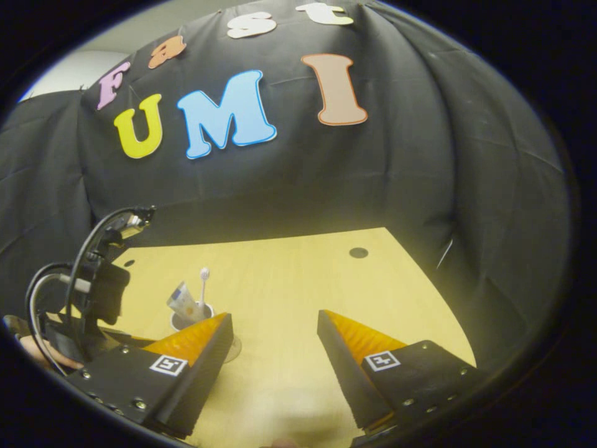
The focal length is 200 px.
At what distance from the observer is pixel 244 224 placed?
2.307 ft

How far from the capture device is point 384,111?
481mm

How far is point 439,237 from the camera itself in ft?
2.077

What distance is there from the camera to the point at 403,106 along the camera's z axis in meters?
0.461

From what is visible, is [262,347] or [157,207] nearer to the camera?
[262,347]

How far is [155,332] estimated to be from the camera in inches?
11.00

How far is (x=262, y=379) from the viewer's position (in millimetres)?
212

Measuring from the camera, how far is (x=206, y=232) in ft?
2.429

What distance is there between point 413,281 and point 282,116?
0.611 m

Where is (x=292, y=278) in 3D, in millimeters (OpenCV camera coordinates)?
(-12, 149, 468)

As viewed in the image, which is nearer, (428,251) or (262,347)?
(262,347)

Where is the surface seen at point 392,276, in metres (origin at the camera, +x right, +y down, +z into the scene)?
(0.224, 0.136, 0.422)

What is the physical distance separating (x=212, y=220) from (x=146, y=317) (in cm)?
47.6

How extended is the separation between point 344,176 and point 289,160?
0.577 ft

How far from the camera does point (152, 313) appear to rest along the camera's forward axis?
0.336 metres

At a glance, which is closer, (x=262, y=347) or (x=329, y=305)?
(x=262, y=347)

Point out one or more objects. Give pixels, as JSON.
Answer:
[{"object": "cup", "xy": [185, 322]}]

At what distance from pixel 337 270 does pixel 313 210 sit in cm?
25.4
